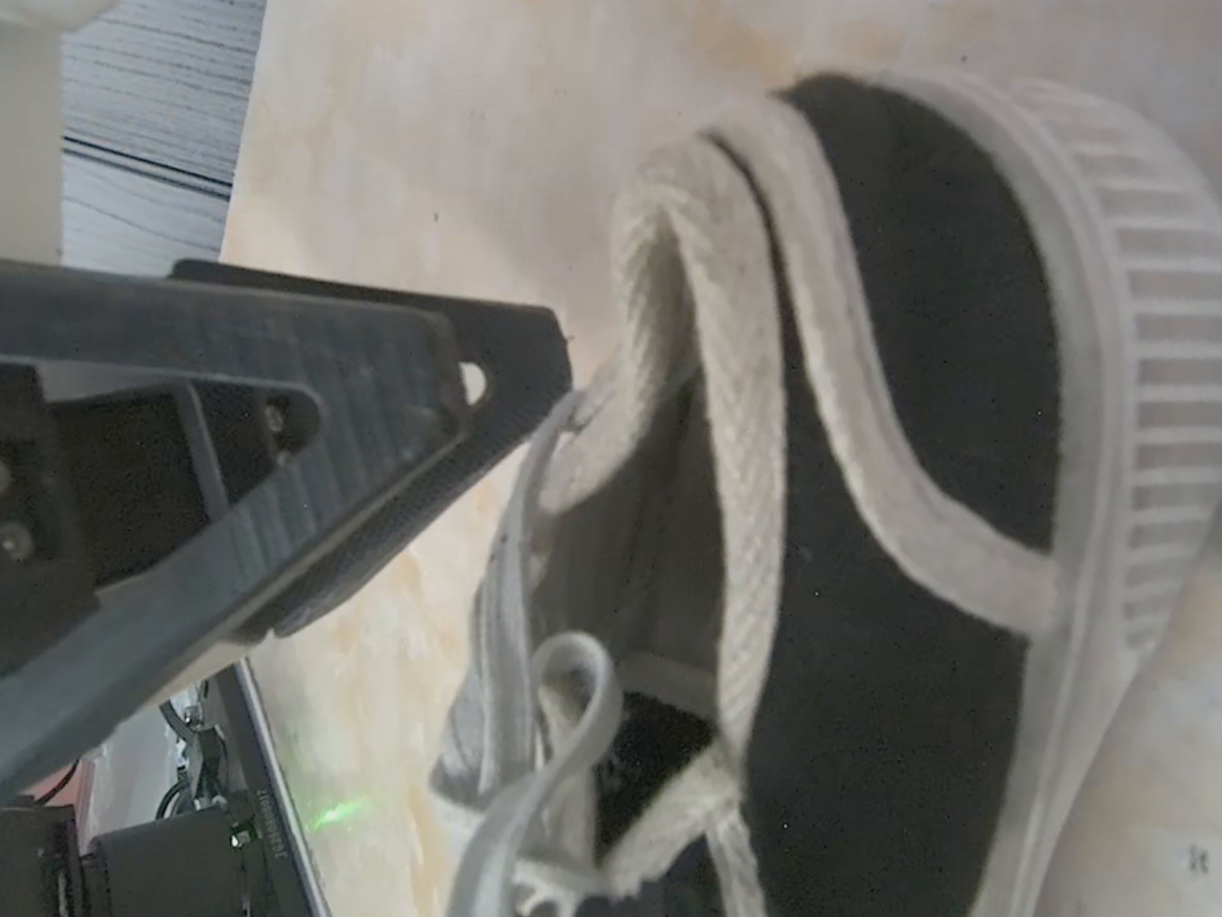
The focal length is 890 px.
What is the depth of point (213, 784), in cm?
40.1
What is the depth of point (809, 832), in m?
0.09
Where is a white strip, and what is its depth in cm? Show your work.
Position in the image: (933, 530)
Opposite edges: (723, 121), (1006, 628)
Size in pixels = sqrt((1006 - 723)^2 + (628 - 121)^2) = 581 px
Real size: about 5.6 cm
Distance from the camera = focal length * real size / size in pixels = 890 * 5.6 / 581 = 8.6 cm
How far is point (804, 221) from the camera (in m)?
0.08
